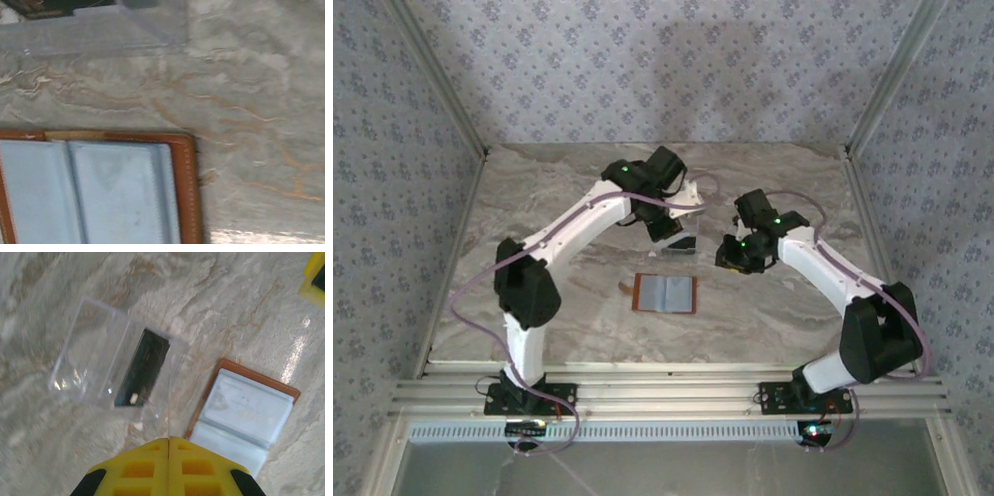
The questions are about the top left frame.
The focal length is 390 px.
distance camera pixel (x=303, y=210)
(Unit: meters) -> 0.179
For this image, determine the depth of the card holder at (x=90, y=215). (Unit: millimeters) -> 240
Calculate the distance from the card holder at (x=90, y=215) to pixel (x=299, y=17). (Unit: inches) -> 6.3
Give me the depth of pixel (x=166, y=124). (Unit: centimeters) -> 21.1
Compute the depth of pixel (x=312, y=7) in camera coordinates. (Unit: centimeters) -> 16.1
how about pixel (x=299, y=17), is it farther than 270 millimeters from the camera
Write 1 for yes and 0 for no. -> 0
